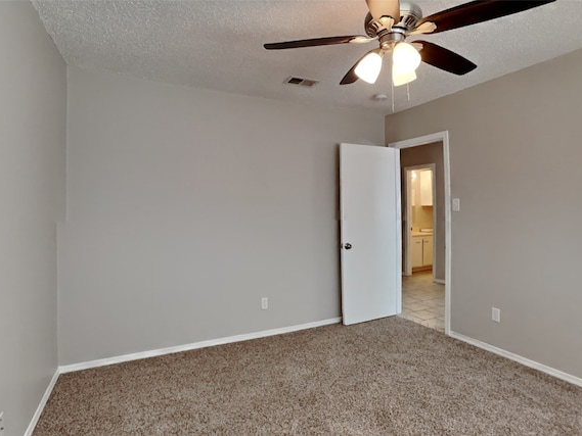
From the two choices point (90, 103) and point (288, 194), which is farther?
point (288, 194)

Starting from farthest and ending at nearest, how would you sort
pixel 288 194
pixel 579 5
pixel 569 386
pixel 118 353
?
pixel 288 194, pixel 118 353, pixel 569 386, pixel 579 5

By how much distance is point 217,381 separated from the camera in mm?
2588

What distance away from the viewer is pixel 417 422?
2.05 m

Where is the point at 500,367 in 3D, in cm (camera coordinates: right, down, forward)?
(171, 121, 275)

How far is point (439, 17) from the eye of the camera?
1512mm

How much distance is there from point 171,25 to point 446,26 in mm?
1611

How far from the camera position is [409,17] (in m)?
1.63

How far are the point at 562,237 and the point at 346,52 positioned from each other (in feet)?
7.06

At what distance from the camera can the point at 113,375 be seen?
107 inches

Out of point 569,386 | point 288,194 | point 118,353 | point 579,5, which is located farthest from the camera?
point 288,194

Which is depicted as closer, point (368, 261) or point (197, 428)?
point (197, 428)

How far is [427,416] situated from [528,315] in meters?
1.38

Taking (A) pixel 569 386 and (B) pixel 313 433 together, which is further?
(A) pixel 569 386

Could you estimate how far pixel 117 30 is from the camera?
223cm

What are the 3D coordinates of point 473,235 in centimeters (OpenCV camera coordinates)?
(173, 16, 322)

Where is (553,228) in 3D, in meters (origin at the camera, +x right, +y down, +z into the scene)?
(2.04, 0.08, 2.62)

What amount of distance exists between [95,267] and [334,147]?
8.72 ft

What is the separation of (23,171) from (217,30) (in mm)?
1402

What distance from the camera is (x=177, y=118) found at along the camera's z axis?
316cm

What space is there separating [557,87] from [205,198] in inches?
120

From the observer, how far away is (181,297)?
10.5ft

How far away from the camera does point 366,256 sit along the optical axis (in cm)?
390
